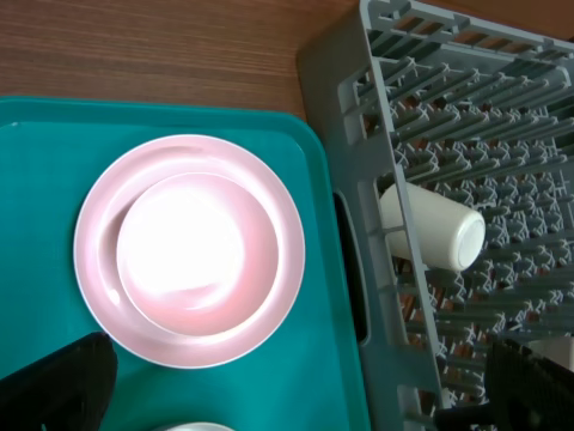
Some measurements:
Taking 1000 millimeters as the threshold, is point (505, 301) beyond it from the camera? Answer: no
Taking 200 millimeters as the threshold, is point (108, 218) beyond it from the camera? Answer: yes
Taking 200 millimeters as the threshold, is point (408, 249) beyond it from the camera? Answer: yes
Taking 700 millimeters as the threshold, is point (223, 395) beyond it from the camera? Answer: no
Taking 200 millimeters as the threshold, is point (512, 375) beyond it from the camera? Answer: no
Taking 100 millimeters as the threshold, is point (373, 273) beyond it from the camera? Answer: yes
